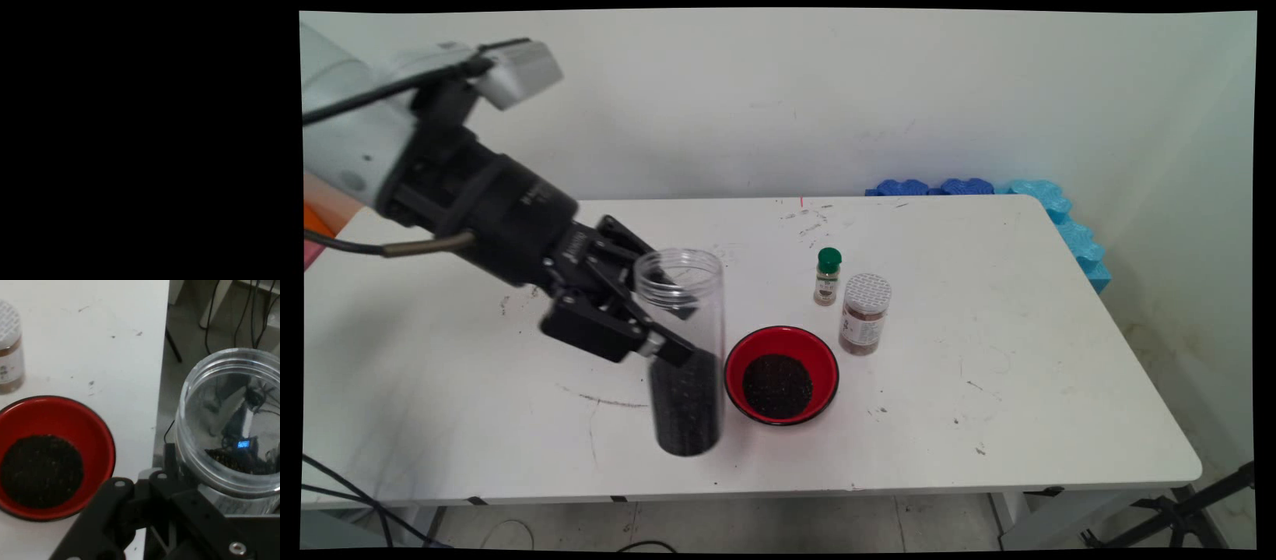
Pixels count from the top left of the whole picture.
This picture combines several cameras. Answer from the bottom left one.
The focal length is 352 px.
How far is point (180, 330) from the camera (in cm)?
136.4
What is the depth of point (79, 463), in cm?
46.8
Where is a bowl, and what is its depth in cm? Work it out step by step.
Location: (103, 438)
Endpoints: (50, 396), (50, 520)
Size in the image = 520 - 396 = 124 px
Physical size ≈ 15.1 cm
Distance = focal length × physical size / size in the image = 352 × 15.1 / 124 = 42.9 cm
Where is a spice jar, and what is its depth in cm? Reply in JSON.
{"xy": [3, 356], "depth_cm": 41.5}
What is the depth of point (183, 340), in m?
1.346
